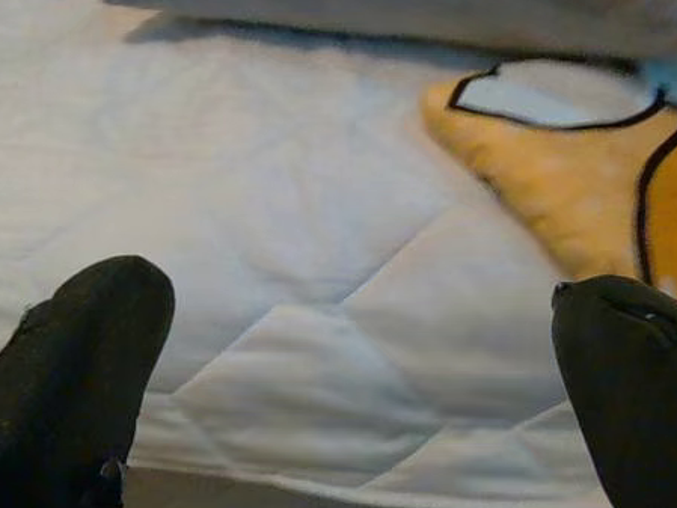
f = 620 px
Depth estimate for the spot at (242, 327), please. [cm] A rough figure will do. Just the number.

34

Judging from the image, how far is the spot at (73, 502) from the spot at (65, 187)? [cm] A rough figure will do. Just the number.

37

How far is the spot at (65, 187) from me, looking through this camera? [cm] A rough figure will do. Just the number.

39

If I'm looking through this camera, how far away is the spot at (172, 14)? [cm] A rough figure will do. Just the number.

51

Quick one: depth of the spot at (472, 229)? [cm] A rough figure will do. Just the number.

34

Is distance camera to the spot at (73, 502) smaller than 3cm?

No.

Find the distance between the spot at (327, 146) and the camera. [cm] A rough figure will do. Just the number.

39

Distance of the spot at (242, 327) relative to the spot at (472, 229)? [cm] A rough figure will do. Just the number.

14

